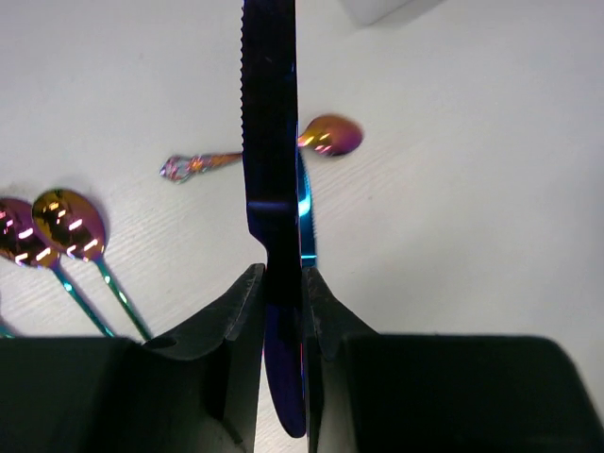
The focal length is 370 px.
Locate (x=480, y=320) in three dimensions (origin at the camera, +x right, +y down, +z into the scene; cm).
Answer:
(15.6, 7.5, 31.2)

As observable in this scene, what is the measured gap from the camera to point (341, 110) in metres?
0.31

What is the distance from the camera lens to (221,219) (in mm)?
284

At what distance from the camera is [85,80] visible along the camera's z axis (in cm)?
27.5

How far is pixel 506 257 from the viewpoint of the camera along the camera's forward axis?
32.0cm

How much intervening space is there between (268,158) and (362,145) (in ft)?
0.64

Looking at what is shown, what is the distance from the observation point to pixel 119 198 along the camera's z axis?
273mm

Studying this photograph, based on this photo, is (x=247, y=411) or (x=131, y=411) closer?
(x=131, y=411)

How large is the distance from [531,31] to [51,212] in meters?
0.43

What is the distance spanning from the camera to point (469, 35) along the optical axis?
13.04 inches

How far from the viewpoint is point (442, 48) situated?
0.33m

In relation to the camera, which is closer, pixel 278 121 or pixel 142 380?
pixel 142 380

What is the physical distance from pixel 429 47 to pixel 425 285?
0.21 meters

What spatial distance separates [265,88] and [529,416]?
11.4 cm

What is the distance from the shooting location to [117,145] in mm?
275

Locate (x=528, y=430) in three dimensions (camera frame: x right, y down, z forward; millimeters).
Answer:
(18, 16, 29)

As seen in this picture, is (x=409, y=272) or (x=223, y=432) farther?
(x=409, y=272)

